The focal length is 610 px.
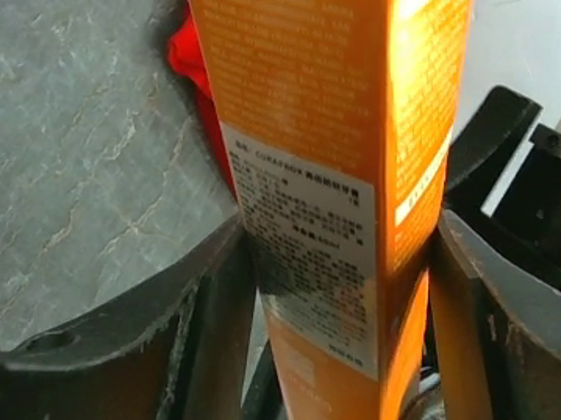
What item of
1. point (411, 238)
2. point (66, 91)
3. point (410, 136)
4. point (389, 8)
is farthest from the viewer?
point (66, 91)

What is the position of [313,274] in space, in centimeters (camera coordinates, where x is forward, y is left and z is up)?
(12.1, -0.7, -1.2)

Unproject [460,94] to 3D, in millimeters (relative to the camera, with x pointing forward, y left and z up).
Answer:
(723, -220, 141)

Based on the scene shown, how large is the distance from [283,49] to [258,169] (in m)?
0.029

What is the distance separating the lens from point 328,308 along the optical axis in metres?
0.126

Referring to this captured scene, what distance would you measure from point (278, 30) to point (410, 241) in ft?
0.164

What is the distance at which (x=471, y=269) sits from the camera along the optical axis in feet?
0.333

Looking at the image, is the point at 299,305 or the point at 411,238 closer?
the point at 411,238

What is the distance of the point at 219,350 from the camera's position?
0.358 ft

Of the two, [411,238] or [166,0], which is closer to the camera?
[411,238]

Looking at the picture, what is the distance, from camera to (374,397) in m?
0.142

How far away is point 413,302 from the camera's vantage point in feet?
0.434

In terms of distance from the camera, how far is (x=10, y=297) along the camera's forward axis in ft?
0.907

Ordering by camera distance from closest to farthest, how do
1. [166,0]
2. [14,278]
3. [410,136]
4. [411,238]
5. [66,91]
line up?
[410,136] → [411,238] → [14,278] → [66,91] → [166,0]

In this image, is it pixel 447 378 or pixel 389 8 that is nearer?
pixel 389 8

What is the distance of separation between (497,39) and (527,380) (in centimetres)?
68.4

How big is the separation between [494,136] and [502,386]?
0.166 meters

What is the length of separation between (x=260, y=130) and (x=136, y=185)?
27.9 cm

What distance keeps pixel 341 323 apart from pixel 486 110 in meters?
0.142

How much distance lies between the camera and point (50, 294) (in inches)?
11.64

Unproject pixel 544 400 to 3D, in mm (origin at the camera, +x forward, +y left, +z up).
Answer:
(60, -26, -19)

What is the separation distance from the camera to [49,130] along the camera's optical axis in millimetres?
317

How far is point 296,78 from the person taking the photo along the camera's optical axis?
0.282ft
